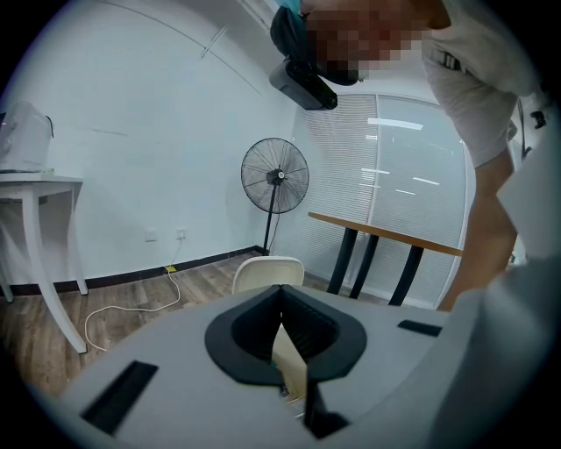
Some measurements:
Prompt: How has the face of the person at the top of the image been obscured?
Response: It has been pixelated

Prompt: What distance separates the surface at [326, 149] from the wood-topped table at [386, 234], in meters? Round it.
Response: About 1.5 m

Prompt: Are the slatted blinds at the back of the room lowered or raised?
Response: Lowered

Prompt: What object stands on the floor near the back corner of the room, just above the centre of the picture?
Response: A black pedestal fan

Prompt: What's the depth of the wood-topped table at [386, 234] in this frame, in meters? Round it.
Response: About 0.4 m

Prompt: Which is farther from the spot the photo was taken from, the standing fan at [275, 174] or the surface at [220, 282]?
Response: The standing fan at [275, 174]

